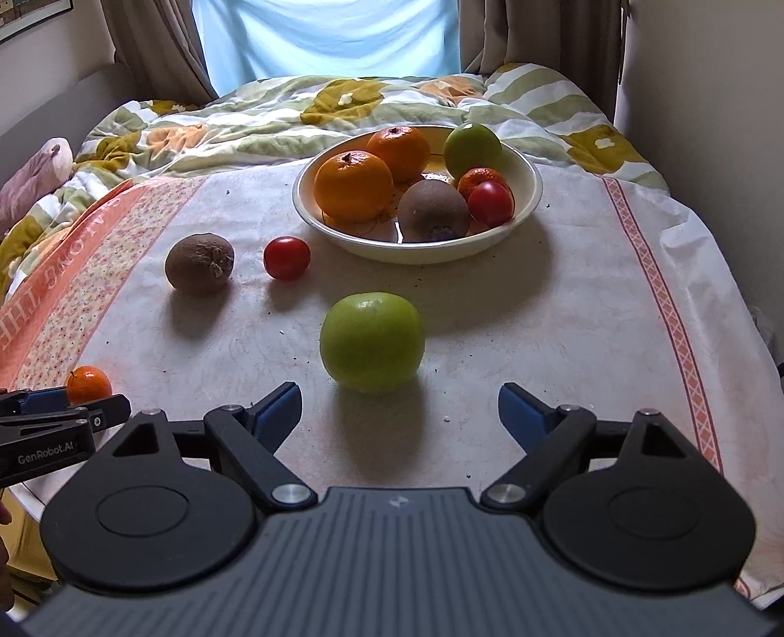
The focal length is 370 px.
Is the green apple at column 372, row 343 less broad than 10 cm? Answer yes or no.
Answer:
Yes
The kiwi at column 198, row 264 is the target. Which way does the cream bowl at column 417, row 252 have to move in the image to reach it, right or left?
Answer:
left
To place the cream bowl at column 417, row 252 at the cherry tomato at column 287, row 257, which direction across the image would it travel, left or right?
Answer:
left
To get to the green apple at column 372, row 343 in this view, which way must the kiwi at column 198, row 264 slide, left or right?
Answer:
right
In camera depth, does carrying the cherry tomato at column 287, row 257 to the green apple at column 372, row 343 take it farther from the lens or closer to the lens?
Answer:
closer
